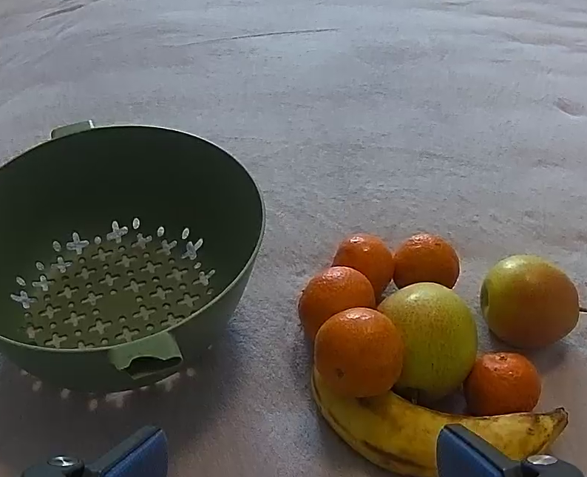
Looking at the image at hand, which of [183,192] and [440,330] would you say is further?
[183,192]

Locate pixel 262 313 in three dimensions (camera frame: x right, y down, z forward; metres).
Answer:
(-0.020, 0.049, 0.365)

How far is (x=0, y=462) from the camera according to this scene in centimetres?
27.4

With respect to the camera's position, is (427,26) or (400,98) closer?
(400,98)

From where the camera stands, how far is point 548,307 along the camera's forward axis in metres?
0.32

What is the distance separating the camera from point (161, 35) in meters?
0.73

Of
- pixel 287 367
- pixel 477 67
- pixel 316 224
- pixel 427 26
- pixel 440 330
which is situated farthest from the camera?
pixel 427 26

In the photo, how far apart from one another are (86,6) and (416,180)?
704 mm

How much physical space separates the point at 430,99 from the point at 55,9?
0.68 metres

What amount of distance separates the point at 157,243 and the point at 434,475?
0.26 m

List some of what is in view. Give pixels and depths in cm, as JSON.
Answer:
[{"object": "green colander", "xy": [101, 260], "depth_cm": 39.6}, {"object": "mauve bedspread", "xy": [372, 68], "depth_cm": 64.8}, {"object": "spotted banana", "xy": [415, 435], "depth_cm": 26.9}]

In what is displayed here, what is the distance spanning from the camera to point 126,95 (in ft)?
1.96

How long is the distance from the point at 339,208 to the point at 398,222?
0.05 metres

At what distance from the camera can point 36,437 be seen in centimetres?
28.9

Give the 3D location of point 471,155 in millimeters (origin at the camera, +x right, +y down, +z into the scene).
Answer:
(169, -82, 508)

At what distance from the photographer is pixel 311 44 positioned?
700mm

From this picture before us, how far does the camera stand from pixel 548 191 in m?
0.47

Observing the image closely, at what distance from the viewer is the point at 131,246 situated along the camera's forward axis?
0.41 m
